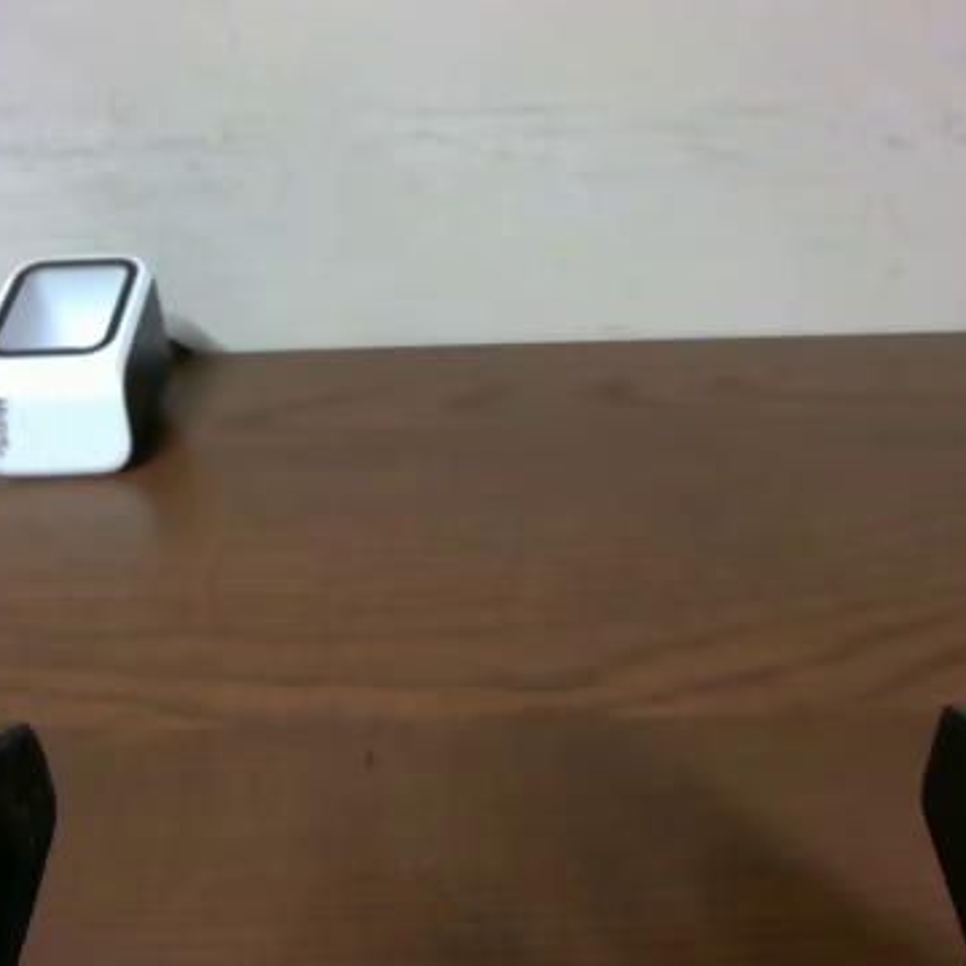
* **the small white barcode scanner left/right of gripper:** Left
